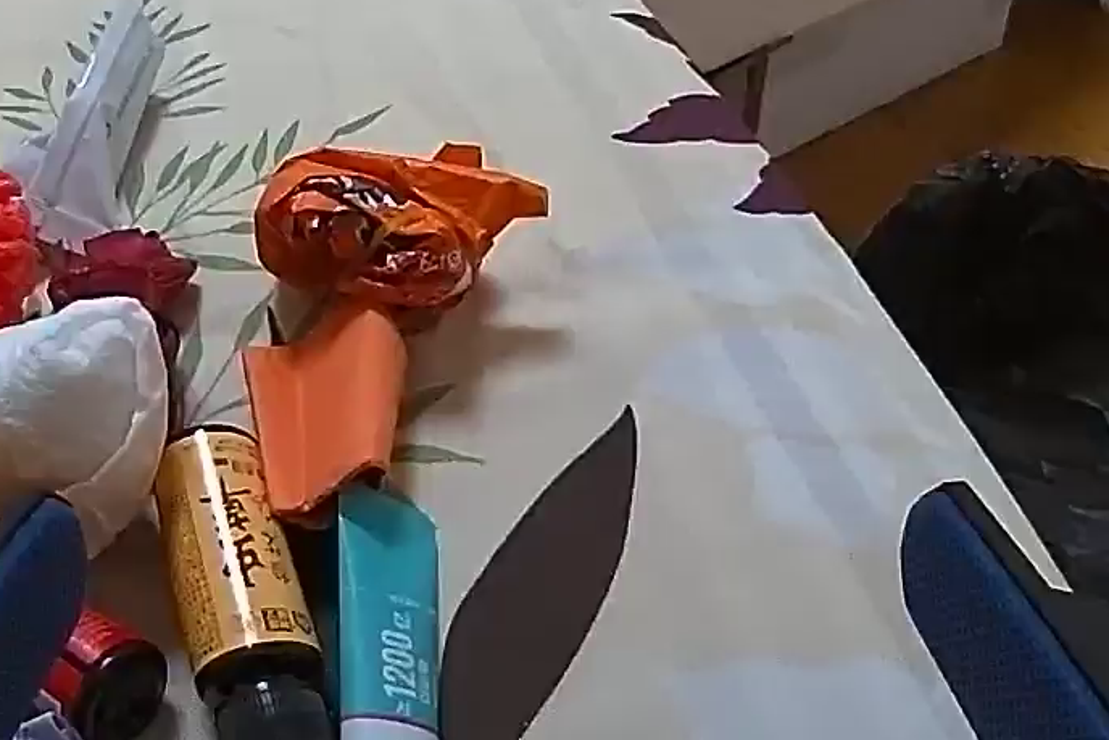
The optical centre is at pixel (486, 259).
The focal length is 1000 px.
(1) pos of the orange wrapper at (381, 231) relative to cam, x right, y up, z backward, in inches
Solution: [-1.0, -0.1, -8.4]
